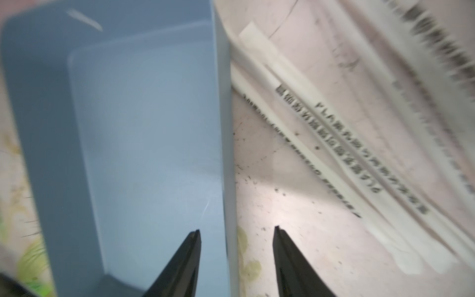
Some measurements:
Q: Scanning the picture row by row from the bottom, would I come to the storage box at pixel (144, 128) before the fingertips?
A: No
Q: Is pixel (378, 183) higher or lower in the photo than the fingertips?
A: Higher
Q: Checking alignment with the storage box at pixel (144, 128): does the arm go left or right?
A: Left
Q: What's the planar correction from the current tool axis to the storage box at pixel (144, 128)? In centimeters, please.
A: Left: 8.0 cm; up: 3.6 cm
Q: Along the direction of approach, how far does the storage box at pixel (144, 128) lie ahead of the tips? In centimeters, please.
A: 7.3 cm
